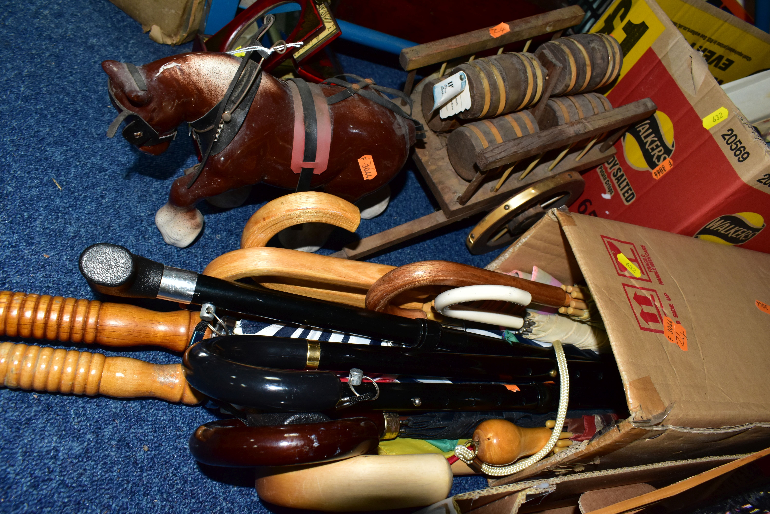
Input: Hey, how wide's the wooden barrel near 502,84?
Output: 2.5 in.
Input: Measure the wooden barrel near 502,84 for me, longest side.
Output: 4.1 in.
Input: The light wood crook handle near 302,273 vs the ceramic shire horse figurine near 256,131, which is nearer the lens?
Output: The light wood crook handle.
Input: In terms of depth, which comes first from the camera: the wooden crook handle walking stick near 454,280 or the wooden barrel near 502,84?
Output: The wooden crook handle walking stick.
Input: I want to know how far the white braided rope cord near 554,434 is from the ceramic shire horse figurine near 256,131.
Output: 13.6 in.
